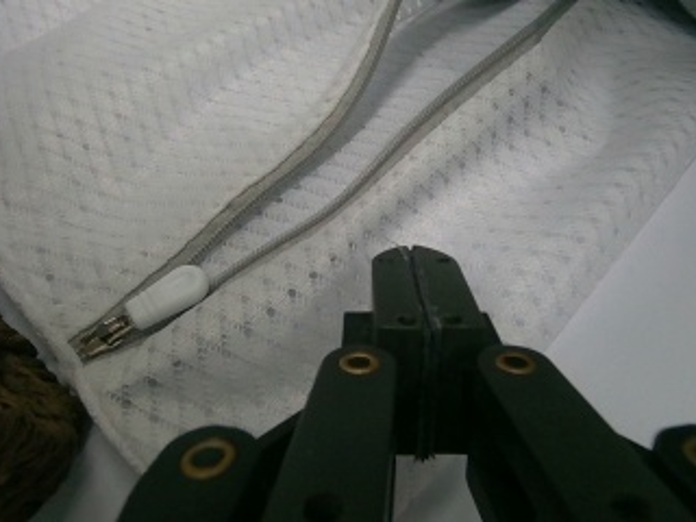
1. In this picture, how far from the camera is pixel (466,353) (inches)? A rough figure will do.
Roughly 3 inches.
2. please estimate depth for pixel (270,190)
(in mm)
133 millimeters, roughly.
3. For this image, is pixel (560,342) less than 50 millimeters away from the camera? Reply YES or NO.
NO
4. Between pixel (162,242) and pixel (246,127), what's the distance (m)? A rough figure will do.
About 0.04 meters apart.
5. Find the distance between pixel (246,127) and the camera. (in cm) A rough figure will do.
Somewhere near 14 centimeters.
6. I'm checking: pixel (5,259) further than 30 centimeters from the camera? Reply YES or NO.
NO
